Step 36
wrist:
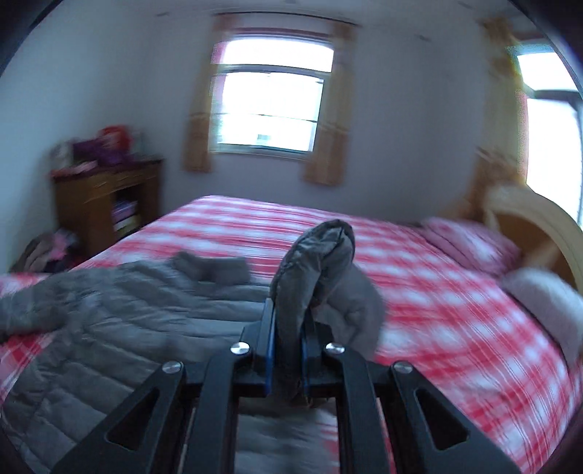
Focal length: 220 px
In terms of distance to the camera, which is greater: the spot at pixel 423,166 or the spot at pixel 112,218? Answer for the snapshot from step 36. spot at pixel 423,166
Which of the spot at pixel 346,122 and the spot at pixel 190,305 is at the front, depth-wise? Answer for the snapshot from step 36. spot at pixel 190,305
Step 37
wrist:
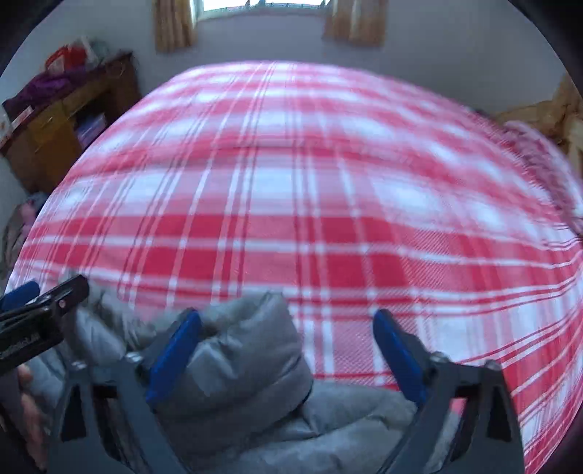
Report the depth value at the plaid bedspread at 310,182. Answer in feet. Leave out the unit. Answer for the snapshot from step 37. 0.8
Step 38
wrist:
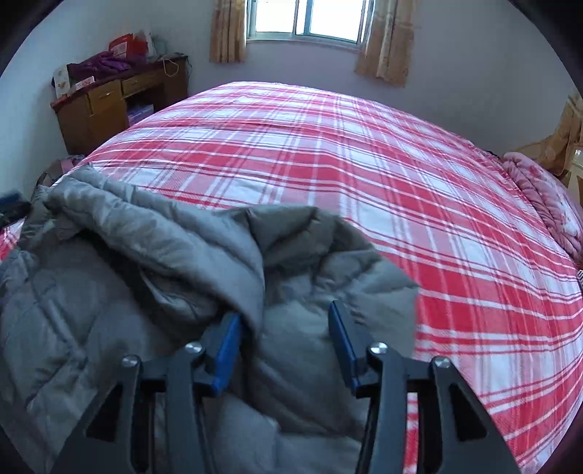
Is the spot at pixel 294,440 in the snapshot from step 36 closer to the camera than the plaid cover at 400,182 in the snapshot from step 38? yep
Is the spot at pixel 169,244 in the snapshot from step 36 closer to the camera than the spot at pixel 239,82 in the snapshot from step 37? nope
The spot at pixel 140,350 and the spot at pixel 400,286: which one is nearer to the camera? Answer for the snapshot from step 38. spot at pixel 140,350
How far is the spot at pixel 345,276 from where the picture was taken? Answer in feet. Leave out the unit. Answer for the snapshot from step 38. 0.5
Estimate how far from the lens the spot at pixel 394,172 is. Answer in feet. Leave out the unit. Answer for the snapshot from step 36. 6.7
